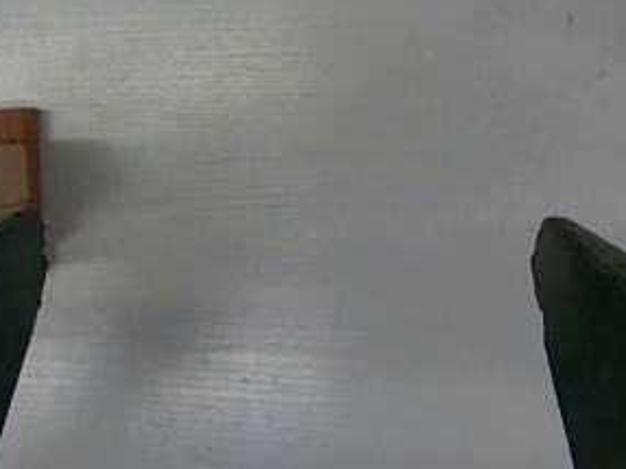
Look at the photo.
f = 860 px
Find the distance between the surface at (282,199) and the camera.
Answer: 0.438 metres.
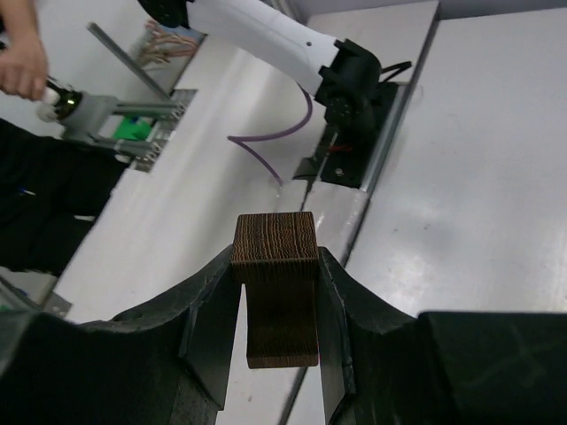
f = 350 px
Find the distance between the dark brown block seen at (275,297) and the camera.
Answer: 0.135 metres.
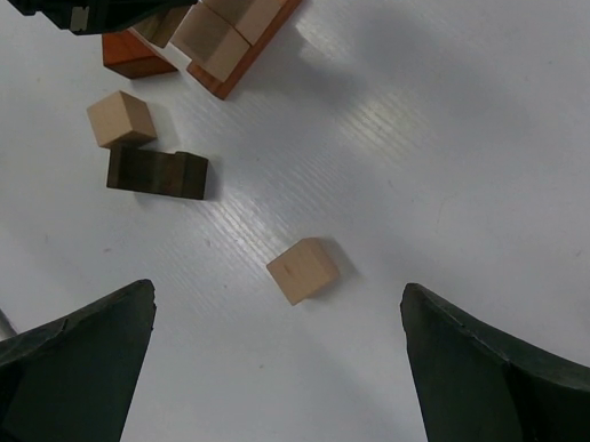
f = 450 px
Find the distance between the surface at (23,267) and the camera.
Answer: 0.359 metres.
